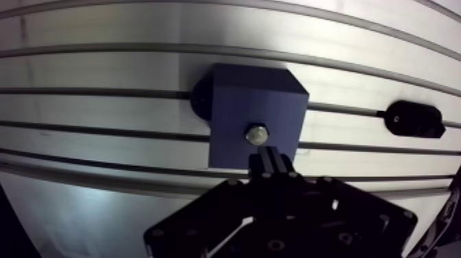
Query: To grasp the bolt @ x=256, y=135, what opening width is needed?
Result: From the image, the width of the bolt @ x=256, y=135 is estimated at 1.6 centimeters.
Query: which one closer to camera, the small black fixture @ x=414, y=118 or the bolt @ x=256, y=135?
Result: Measured from the camera, the closer of the small black fixture @ x=414, y=118 and the bolt @ x=256, y=135 is the bolt.
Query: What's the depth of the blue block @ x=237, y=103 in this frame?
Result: From the look of it, the blue block @ x=237, y=103 is 19.7 centimeters from the camera.
